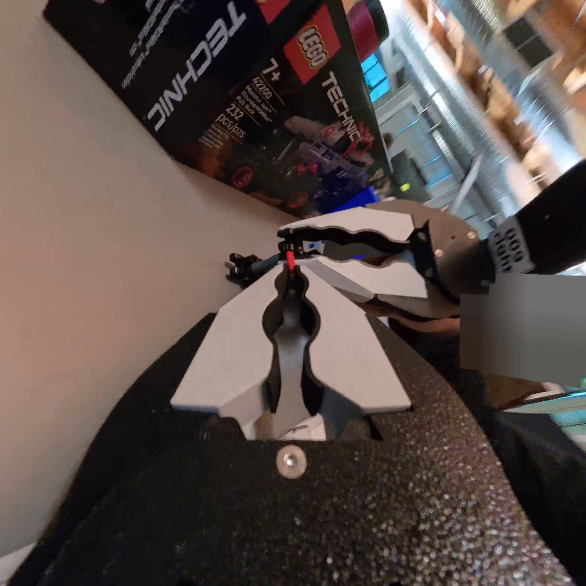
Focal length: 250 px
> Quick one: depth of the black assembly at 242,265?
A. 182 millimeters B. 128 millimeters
A
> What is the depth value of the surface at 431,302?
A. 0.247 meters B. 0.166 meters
B
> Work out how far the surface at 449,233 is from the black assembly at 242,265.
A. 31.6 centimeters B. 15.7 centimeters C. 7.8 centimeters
B
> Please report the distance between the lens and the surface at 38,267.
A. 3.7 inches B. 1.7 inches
A
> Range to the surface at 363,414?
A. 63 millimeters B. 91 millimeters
A
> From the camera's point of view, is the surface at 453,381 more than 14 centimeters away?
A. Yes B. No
A
